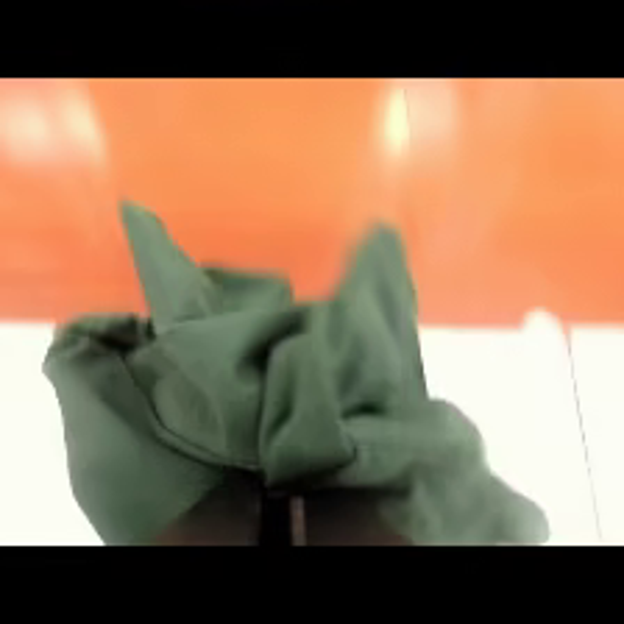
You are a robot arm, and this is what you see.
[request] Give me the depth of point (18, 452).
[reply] 56.0 centimetres
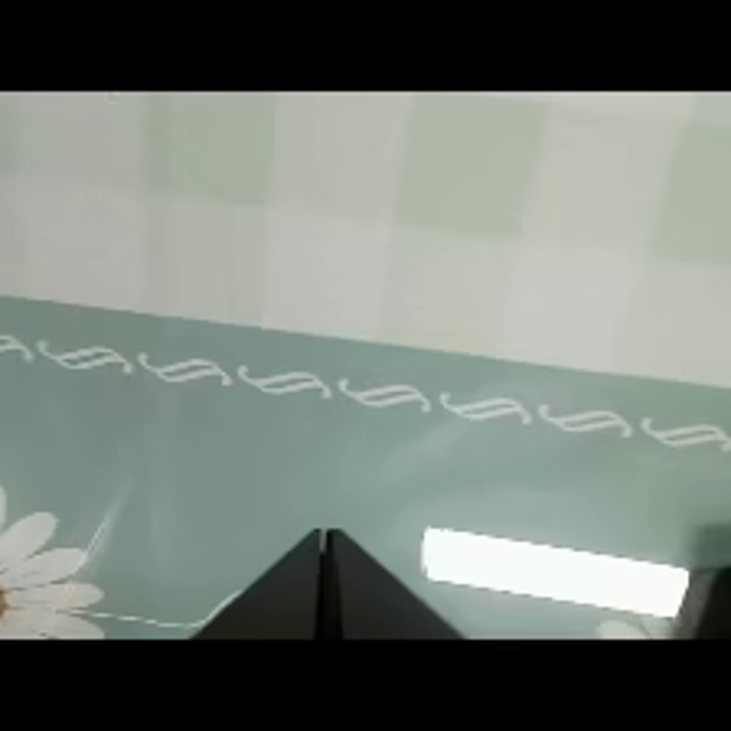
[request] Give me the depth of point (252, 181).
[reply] 24.2 centimetres
